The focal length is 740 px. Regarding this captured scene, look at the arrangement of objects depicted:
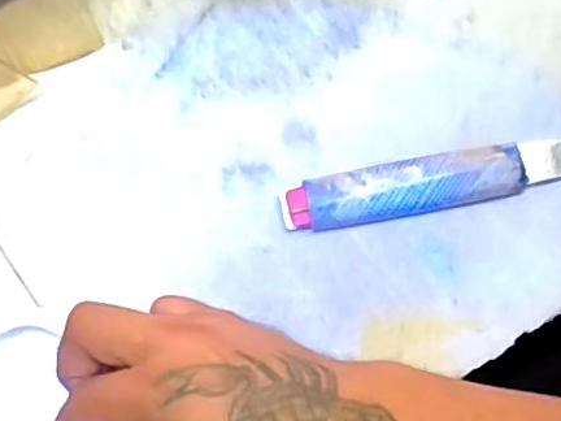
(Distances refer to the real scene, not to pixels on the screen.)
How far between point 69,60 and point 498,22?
23.1 centimetres

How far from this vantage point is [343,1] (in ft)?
1.381

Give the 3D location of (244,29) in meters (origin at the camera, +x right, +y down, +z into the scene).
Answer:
(-0.018, -0.096, 0.416)

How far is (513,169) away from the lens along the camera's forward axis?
1.258 feet

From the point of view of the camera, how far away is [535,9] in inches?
16.37

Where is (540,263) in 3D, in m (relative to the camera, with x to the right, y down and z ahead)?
(0.138, 0.028, 0.386)

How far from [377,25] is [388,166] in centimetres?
8.3

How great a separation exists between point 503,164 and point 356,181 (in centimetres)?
7.6

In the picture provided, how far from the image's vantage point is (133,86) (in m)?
0.409

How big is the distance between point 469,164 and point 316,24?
0.114 meters

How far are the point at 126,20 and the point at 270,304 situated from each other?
173 mm

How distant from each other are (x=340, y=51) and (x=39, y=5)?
164 millimetres

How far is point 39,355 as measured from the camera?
0.349 metres

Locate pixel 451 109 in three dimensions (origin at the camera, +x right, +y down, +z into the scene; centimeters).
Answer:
(9.2, -5.3, 40.1)

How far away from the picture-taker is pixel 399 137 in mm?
400

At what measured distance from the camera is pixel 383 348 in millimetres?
375

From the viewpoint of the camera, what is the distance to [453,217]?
15.39 inches

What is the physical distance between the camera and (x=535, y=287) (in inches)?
15.09
